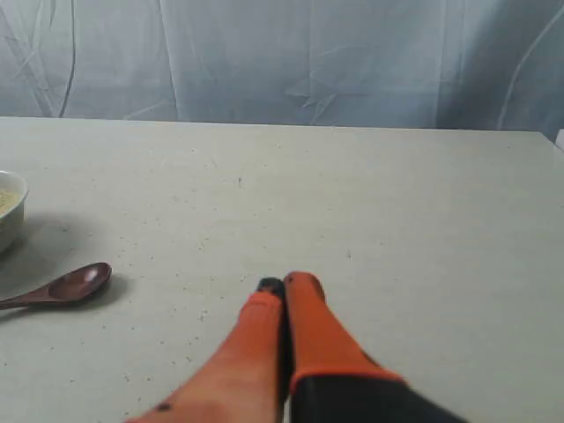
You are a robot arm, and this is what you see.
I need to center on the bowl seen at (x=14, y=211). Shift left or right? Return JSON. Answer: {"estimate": "left"}
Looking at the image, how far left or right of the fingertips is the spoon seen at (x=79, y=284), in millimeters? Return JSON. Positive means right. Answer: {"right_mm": -169}
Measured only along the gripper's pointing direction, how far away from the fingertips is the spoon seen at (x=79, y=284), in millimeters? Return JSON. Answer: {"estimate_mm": 221}
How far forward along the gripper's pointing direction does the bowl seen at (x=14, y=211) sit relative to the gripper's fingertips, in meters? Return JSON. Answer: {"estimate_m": 0.253}
